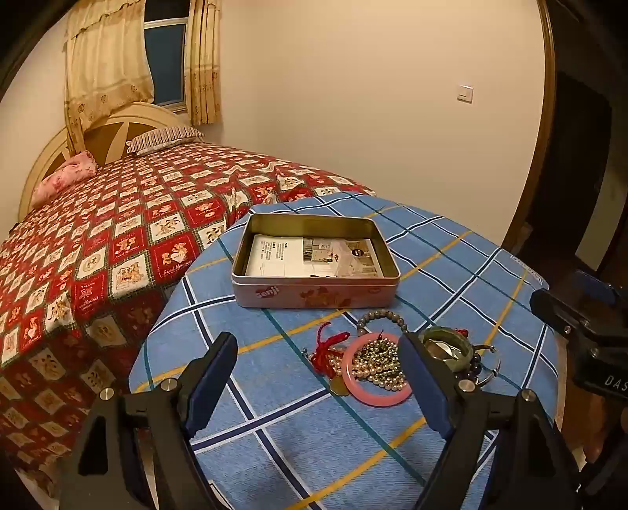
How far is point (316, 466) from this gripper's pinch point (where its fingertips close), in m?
0.12

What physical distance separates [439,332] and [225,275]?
275mm

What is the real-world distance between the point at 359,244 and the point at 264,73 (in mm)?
2318

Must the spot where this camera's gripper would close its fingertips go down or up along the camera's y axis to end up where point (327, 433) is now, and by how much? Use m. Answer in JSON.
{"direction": "down", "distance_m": 0.099}

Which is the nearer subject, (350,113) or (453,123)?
(453,123)

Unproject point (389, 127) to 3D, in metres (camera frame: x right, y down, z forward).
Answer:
(0.450, -0.879, 1.247)

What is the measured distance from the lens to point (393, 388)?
20.0 centimetres

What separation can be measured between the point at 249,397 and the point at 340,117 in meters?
1.75

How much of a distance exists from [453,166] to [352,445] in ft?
4.53

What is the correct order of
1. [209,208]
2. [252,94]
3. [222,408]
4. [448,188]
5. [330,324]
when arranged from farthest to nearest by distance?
[252,94] > [448,188] > [209,208] > [330,324] > [222,408]

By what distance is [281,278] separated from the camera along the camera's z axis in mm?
253

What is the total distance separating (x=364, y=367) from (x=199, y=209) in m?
0.46

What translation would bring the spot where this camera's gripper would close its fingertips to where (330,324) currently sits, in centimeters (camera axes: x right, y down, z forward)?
(1.6, 2.6, 13.7)

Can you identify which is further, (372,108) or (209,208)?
(372,108)

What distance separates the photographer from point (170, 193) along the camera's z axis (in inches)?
22.84

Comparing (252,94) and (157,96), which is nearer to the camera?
(157,96)

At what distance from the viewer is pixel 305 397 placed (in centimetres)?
19.3

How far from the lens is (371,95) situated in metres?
1.21

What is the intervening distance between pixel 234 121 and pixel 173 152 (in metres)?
1.06

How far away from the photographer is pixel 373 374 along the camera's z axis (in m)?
0.21

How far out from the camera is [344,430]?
0.17m

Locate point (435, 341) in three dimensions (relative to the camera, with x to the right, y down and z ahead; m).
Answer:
(0.130, 0.078, 0.232)

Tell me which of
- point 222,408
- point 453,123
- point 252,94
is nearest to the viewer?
point 222,408

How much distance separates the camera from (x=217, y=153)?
40.57 inches

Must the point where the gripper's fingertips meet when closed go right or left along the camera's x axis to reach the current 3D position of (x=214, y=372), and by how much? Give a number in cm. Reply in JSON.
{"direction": "left", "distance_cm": 4.0}

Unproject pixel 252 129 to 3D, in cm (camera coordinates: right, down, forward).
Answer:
(-66.7, -147.7, 216.5)

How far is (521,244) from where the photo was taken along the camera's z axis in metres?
1.35
